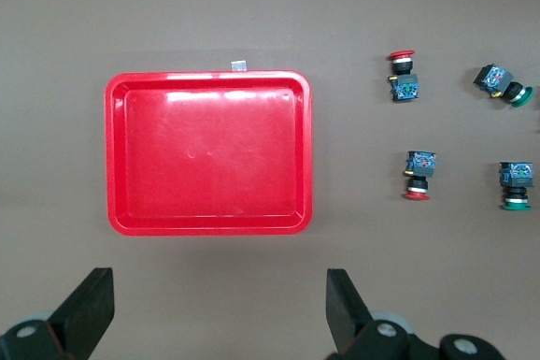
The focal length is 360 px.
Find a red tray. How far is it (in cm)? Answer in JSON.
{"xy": [208, 149], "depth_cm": 60.8}
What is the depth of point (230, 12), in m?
0.601
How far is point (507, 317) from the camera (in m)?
0.610
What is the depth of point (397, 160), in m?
0.606
